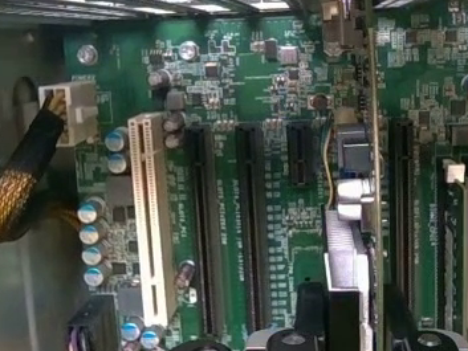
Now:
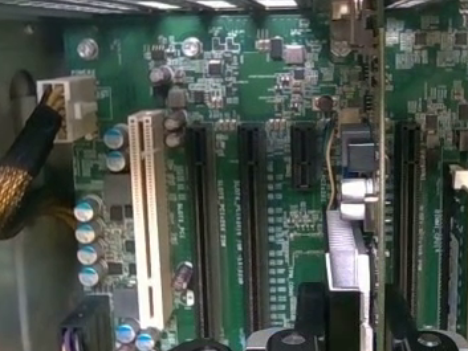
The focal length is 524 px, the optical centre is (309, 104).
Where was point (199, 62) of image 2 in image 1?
[196, 65]
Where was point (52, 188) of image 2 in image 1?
[56, 191]
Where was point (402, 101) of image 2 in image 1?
[395, 98]
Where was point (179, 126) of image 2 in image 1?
[178, 128]
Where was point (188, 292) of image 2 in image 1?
[191, 289]
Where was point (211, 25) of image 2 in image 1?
[207, 29]
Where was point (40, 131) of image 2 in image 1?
[43, 136]
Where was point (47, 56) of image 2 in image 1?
[47, 62]
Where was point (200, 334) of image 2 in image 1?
[204, 331]
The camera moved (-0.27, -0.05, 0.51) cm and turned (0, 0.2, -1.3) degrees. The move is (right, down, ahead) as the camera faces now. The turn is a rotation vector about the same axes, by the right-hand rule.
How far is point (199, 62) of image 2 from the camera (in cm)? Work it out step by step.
Same point in image 1: (196, 65)
Lens distortion: small
Without the rotation = (196, 65) rotated by (0, -0.2, 1.3) degrees = (195, 62)
Disparity in x = 195 − 199 = -4 px, too small to triangulate
Depth ≈ 20.6 cm
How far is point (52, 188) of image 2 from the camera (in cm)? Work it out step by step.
Same point in image 1: (56, 191)
Lens distortion: small
Without the rotation = (56, 191) rotated by (0, -0.2, 1.3) degrees = (52, 185)
Disparity in y = 185 − 188 = -3 px, too small to triangulate
Depth ≈ 20.8 cm
